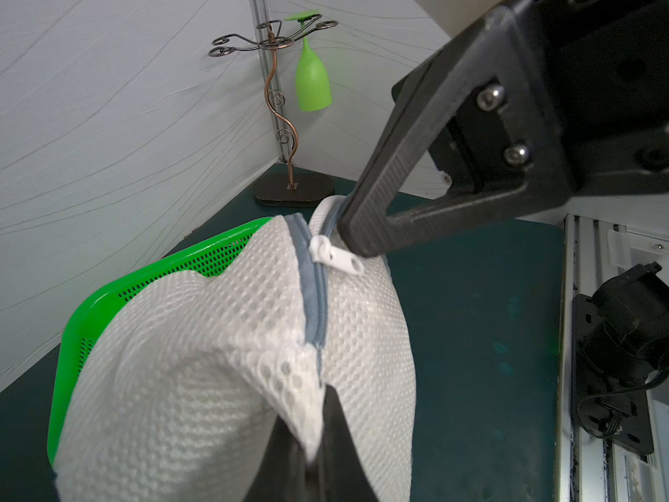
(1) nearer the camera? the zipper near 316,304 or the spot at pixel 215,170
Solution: the zipper near 316,304
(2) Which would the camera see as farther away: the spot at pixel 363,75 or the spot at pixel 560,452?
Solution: the spot at pixel 363,75
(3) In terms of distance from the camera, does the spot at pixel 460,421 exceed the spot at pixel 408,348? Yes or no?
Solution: yes
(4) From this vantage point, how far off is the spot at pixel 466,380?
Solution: 40.8 cm
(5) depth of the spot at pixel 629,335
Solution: 34.0 cm
